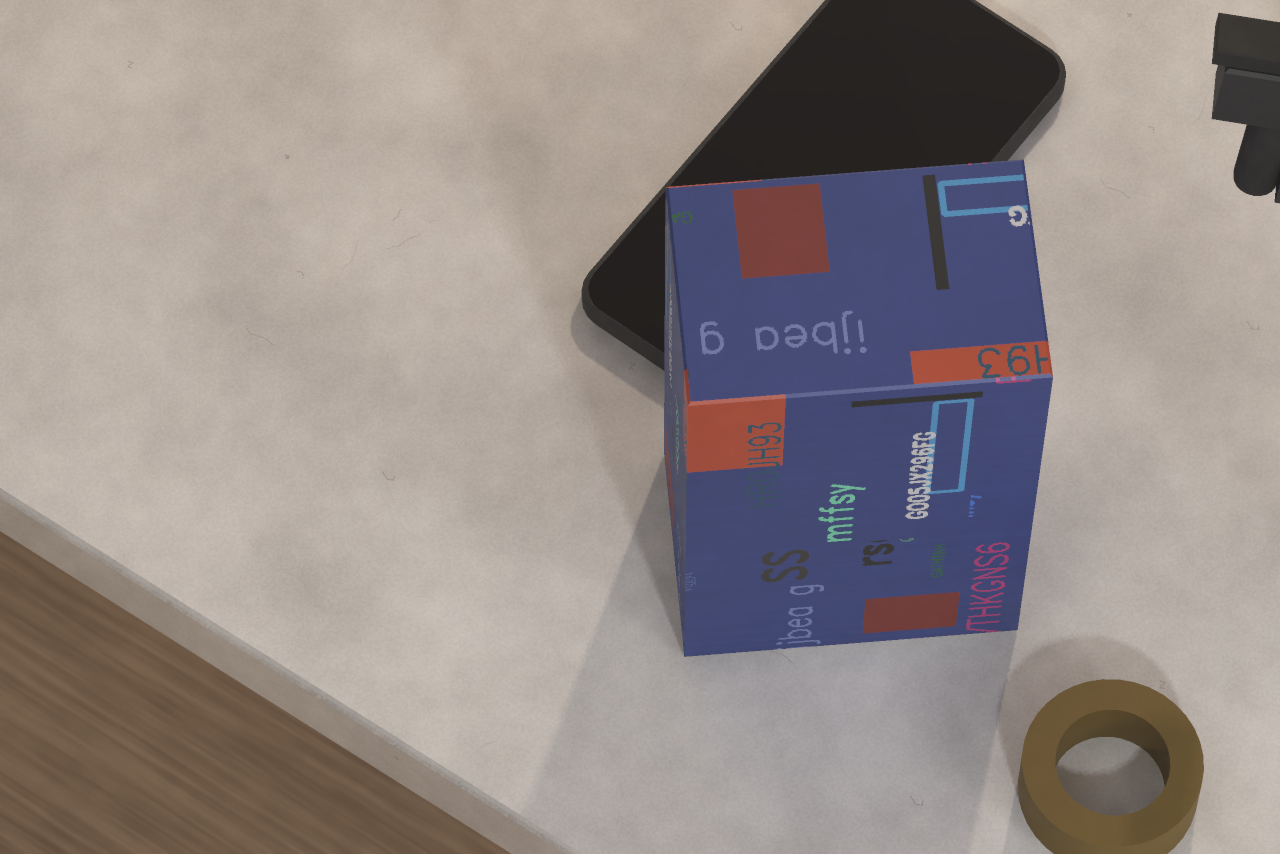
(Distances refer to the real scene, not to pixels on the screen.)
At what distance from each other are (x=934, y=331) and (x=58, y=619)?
981 millimetres

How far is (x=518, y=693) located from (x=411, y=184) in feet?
0.552

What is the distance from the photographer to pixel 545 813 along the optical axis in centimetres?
159.3

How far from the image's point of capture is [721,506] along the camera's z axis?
5.013 feet

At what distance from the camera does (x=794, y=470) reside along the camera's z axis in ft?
4.960

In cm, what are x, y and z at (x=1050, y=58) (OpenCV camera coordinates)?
(12.2, -11.0, 169.3)

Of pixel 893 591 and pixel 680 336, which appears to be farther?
pixel 893 591

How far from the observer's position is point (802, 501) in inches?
60.21

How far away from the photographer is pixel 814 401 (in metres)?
1.476

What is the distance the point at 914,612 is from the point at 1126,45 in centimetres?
20.8

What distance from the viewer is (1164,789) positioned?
1.576 m

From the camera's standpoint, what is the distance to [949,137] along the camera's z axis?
5.515 feet

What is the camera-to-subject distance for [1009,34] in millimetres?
1697

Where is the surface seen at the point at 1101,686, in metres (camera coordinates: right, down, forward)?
(0.129, 0.073, 1.590)

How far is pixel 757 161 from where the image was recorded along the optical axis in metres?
1.678

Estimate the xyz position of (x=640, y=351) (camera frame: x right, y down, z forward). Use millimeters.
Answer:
(0, -22, 1654)

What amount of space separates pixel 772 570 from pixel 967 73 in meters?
0.200

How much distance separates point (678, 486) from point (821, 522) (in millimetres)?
46

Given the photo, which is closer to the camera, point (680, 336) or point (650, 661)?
point (680, 336)

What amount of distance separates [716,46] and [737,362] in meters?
0.248
